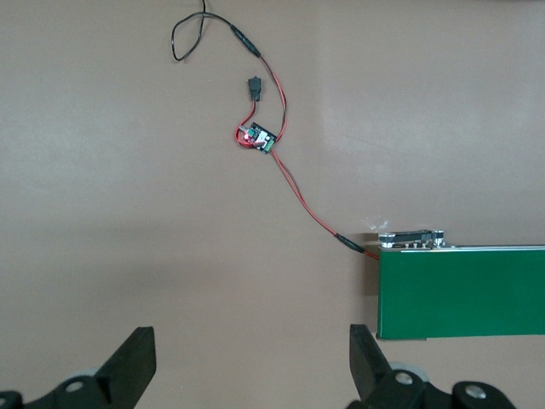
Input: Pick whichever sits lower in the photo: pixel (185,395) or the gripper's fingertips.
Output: pixel (185,395)
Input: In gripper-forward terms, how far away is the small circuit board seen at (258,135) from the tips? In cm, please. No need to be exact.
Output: 41 centimeters
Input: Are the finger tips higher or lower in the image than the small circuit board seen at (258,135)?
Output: lower
